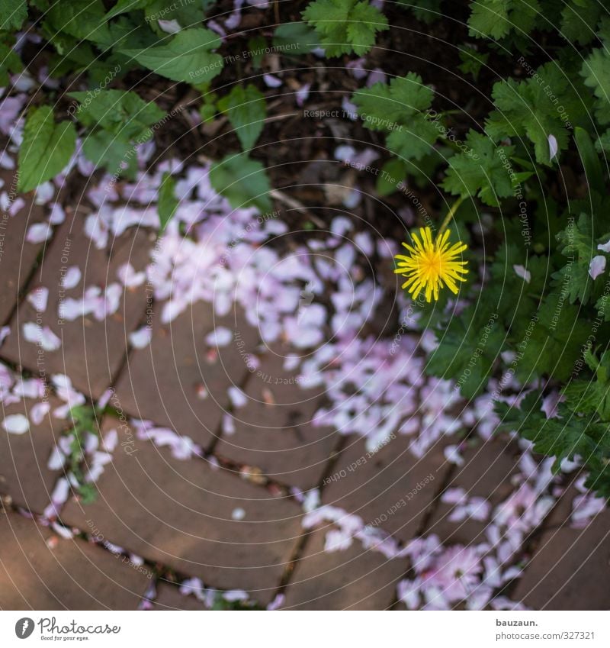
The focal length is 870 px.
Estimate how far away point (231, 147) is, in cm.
61.4
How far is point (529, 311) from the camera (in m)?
0.575
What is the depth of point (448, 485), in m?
0.625
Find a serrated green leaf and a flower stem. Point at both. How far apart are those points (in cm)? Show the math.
Serrated green leaf: at (183, 56), depth: about 58.2 cm
Flower stem: at (451, 214), depth: about 56.5 cm
Difference across the image: about 20.7 cm
Depth difference = 58.2 - 56.5 = 1.7 cm
Total distance = sqrt(difference across the image^2 + depth difference^2) = sqrt(20.7^2 + 1.7^2) = 20.8 cm
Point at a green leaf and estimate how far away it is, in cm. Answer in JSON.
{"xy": [550, 429], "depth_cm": 54.3}
